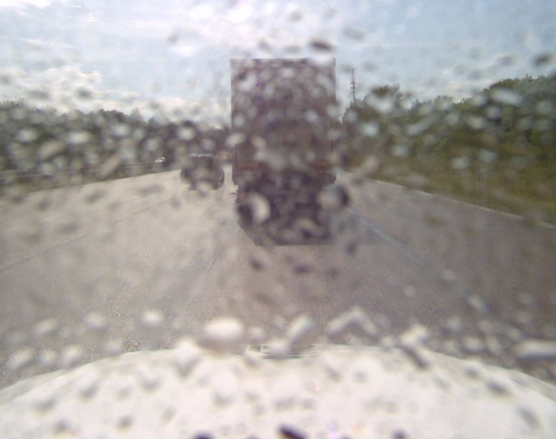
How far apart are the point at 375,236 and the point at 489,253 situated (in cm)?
207

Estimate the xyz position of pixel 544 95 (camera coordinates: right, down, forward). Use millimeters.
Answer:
(14432, -6688, 27428)

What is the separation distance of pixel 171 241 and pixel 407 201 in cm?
912

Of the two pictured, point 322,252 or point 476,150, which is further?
point 476,150

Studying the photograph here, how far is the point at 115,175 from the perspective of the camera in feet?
111

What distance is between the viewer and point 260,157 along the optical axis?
488 inches

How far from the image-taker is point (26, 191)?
2141cm

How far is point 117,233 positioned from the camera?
1015cm

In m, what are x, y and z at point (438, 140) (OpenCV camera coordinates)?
(13.62, -6.73, 43.32)

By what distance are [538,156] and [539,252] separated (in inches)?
834

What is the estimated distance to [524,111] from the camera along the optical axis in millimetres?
28151

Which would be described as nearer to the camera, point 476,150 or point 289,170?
point 289,170

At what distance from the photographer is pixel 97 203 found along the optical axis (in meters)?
16.8

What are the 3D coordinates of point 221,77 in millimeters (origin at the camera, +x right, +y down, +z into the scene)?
(-1396, -3459, 12214)

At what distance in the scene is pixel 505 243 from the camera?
28.3ft

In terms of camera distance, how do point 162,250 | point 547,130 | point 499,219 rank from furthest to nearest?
1. point 547,130
2. point 499,219
3. point 162,250

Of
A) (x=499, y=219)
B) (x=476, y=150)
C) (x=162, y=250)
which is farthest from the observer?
(x=476, y=150)

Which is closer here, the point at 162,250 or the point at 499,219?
the point at 162,250

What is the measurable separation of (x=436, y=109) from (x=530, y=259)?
131 feet

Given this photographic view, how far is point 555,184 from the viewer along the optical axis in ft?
71.4

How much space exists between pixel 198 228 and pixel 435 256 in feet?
16.3

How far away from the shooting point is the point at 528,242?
8.65m

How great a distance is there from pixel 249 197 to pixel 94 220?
368 cm
